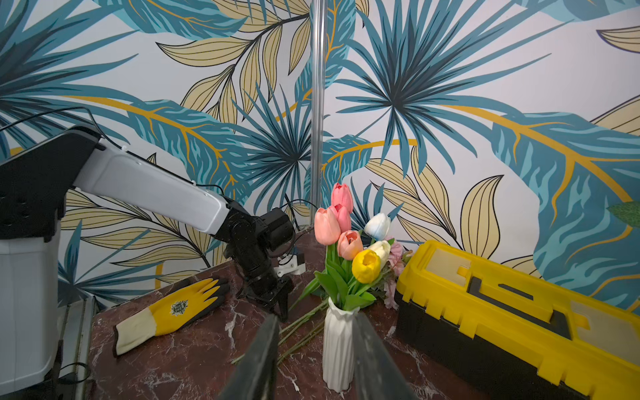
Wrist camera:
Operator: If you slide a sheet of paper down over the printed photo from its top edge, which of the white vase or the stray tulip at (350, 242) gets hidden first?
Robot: the stray tulip
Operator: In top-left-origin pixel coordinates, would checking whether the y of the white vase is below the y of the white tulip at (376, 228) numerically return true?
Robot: no
